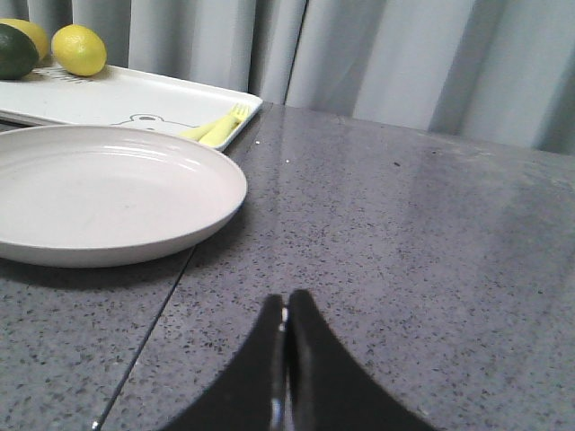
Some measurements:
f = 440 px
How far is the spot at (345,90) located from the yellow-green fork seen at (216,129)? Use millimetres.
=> 268 millimetres
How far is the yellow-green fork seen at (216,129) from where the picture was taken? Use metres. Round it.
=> 0.49 metres
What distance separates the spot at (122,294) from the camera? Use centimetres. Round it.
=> 23 centimetres
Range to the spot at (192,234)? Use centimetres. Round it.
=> 25 centimetres
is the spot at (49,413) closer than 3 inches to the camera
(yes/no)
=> no
